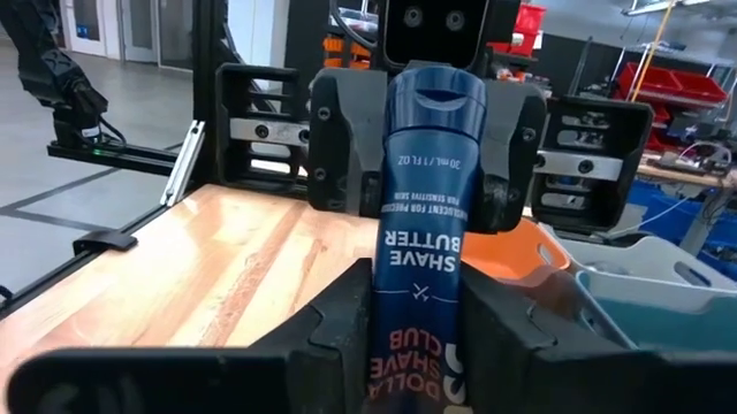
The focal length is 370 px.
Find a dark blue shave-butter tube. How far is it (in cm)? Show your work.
Location: (435, 98)
Endpoints: (378, 238), (461, 242)
Size in the image = sqrt((461 - 378)^2 + (242 - 238)^2) = 83 px
Physical size ≈ 2.1 cm
Distance from the camera = focal length * physical size / size in the image = 370 * 2.1 / 83 = 9.4 cm
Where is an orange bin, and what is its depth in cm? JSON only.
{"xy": [510, 253], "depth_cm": 52.1}
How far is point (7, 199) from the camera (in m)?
2.042
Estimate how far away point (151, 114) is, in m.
3.663
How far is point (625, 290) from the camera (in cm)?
40.2
